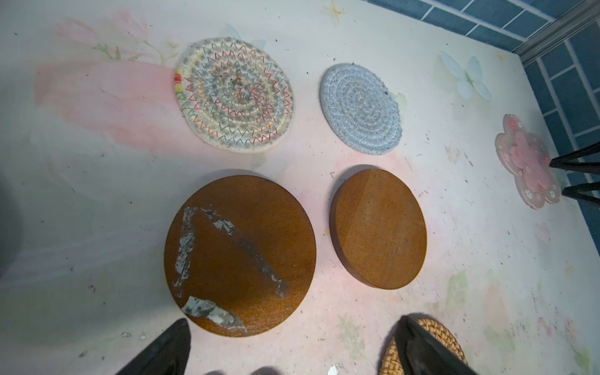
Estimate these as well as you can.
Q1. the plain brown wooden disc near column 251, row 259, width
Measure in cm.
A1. Approximately 10.9 cm.

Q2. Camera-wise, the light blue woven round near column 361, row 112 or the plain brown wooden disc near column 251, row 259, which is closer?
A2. The plain brown wooden disc.

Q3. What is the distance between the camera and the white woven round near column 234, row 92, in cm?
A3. Approximately 18.6 cm.

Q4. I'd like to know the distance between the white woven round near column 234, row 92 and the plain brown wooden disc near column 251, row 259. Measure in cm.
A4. Approximately 13.5 cm.

